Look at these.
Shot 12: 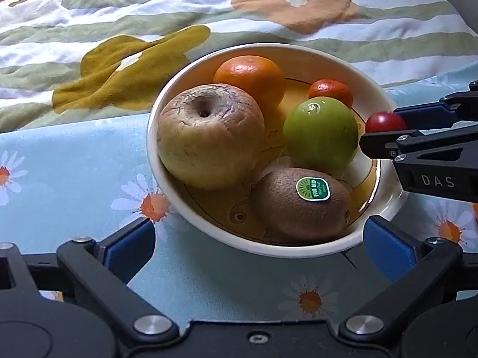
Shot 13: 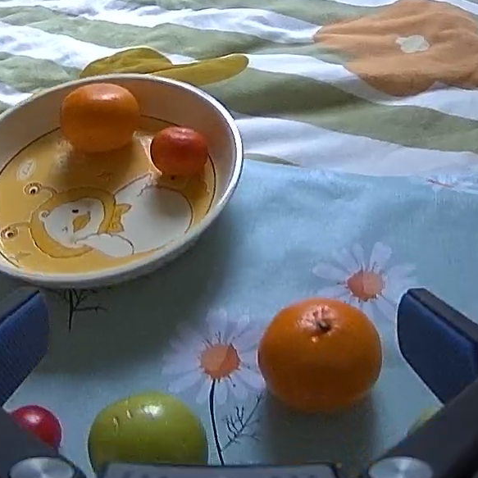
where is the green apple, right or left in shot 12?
right
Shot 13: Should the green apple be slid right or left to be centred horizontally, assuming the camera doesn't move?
right
